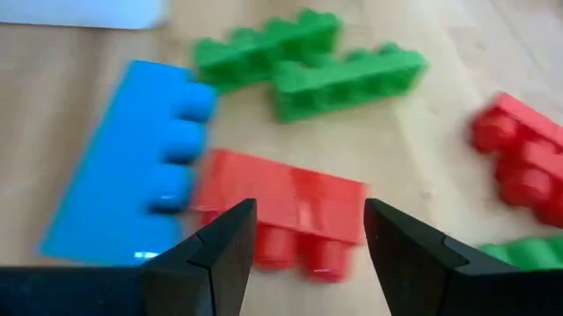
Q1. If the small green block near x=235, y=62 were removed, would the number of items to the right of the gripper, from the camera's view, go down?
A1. no

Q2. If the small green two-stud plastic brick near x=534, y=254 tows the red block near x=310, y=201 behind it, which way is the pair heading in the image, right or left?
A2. right

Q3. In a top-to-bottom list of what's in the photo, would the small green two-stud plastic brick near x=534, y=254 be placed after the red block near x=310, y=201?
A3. yes

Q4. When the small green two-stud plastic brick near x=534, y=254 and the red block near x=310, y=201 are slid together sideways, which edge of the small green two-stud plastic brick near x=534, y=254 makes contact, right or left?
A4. left

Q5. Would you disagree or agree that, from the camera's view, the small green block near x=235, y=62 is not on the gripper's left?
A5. disagree

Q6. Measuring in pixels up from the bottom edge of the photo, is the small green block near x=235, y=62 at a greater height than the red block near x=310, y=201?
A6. yes

